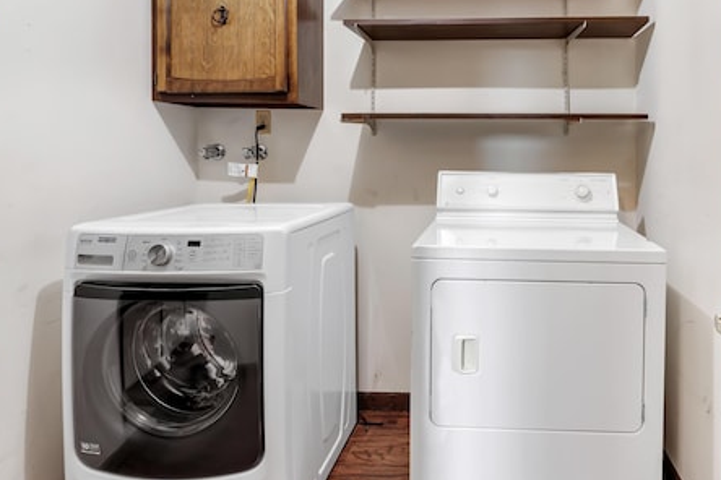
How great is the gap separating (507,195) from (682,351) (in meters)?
0.83

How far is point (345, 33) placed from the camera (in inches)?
121

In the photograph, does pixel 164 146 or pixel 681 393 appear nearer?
pixel 681 393

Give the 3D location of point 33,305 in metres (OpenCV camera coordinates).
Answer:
(-0.92, 0.18, 2.14)

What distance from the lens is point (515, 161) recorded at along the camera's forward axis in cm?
300

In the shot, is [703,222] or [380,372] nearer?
[703,222]

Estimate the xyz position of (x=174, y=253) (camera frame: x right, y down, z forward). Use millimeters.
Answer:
(-489, 36, 1986)

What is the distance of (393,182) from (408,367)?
0.79 metres

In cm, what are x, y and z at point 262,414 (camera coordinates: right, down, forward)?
(-26, 47, 202)

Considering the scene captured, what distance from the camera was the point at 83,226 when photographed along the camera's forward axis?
2.07 meters

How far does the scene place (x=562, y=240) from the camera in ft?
6.84

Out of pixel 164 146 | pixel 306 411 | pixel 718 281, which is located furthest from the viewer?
pixel 164 146

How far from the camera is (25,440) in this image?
7.00 feet

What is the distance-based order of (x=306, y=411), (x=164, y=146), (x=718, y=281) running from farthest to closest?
(x=164, y=146), (x=306, y=411), (x=718, y=281)

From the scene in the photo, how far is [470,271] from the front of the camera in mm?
1930

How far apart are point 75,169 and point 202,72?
65 cm

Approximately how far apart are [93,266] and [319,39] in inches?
56.5

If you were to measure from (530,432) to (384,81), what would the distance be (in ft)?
5.44

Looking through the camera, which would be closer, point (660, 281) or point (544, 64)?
point (660, 281)

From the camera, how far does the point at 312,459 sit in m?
2.31

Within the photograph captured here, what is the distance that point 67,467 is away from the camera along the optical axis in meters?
2.08

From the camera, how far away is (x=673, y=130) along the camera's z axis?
2.32 m

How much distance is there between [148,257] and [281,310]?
38 centimetres
